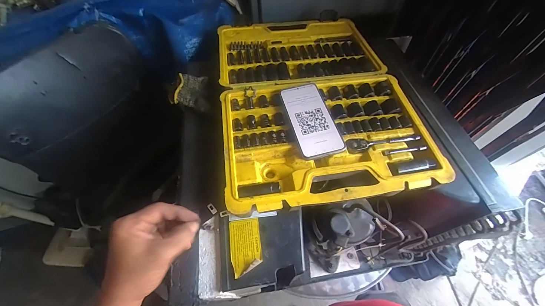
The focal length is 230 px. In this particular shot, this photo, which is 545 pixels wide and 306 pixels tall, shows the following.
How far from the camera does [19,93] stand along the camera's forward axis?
56.8 cm

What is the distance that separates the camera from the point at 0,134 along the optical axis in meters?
0.560

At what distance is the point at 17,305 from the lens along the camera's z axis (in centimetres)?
125.1

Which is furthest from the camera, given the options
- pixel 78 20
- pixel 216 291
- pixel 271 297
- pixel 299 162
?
pixel 271 297

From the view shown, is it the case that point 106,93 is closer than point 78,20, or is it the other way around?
point 78,20

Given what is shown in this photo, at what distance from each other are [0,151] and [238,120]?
634mm

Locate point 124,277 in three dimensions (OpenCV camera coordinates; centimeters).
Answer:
(-16.2, 13.7, 25.2)

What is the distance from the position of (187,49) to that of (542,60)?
0.758 meters

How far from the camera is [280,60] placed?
53.7cm

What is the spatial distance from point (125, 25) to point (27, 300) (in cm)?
160.5

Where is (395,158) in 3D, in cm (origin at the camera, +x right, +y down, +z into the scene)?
(20.4, 0.8, 38.2)

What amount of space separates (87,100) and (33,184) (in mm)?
736

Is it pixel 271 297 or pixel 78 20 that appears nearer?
pixel 78 20

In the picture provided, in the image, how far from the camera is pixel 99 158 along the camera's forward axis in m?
0.814

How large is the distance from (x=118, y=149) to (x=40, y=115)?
0.832 ft

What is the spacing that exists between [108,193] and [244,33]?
2.480 ft

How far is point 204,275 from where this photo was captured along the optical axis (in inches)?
13.07

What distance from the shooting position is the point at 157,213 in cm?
29.2

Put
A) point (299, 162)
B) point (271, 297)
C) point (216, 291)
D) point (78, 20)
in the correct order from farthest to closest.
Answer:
1. point (271, 297)
2. point (78, 20)
3. point (299, 162)
4. point (216, 291)

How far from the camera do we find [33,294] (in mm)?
1272

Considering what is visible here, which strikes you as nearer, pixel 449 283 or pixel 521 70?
pixel 521 70

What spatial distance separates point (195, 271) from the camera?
1.080 feet

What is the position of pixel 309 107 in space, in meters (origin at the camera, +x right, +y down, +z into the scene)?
(0.068, -0.083, 0.423)
